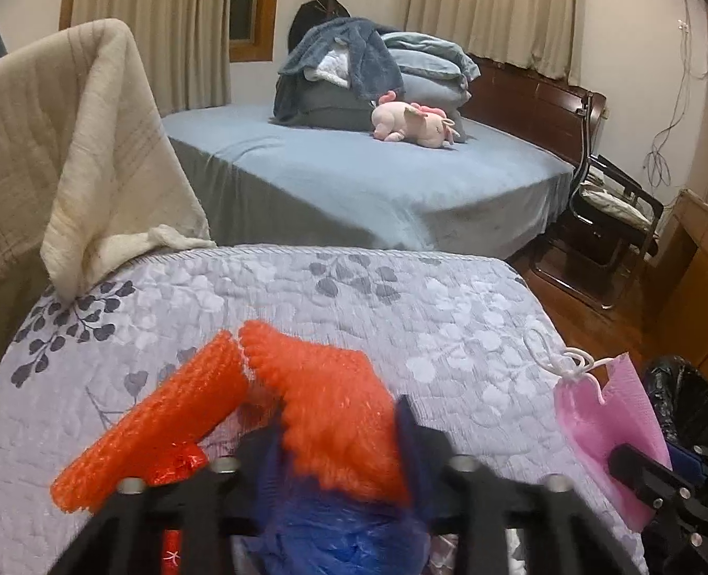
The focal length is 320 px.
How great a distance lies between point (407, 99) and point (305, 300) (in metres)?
1.167

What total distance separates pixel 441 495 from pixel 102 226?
40.3cm

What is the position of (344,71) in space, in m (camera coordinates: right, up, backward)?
(-0.027, 0.848, -1.048)

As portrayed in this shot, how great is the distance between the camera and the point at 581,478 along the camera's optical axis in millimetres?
160

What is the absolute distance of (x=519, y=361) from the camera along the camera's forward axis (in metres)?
0.245

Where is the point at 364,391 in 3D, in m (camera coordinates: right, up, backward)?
(0.005, -0.043, -0.128)

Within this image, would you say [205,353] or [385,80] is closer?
[205,353]

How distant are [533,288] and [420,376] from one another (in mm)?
1276

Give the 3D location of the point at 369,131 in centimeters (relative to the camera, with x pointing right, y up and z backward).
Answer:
(6.4, 61.9, -116.3)

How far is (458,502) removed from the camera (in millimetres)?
64

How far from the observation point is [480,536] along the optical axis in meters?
0.048

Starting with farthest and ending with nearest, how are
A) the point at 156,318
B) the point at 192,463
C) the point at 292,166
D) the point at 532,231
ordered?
1. the point at 532,231
2. the point at 292,166
3. the point at 156,318
4. the point at 192,463

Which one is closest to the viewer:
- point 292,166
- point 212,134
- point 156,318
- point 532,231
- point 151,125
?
point 156,318

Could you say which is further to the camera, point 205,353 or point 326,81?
point 326,81

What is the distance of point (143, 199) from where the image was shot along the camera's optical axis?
0.356 m

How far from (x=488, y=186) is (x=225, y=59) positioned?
6.889ft

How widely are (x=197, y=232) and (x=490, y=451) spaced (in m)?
0.498

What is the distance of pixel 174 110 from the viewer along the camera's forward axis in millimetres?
1732

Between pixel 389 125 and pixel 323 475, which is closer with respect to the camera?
pixel 323 475

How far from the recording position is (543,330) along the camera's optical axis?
10.92 inches

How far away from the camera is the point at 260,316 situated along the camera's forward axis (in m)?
0.257

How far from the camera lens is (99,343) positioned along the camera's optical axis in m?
0.208
